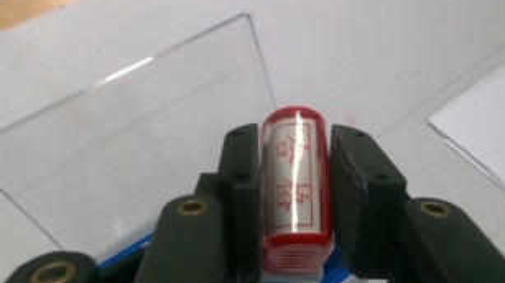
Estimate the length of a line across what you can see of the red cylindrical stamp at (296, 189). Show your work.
Physical size ≈ 5.2 cm
Edges: (294, 107), (299, 272)
Apparent size = √((299 - 294)² + (272 - 107)²) = 165 px
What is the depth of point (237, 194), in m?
0.083
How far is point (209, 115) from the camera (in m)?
0.260
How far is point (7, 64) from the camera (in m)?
0.297
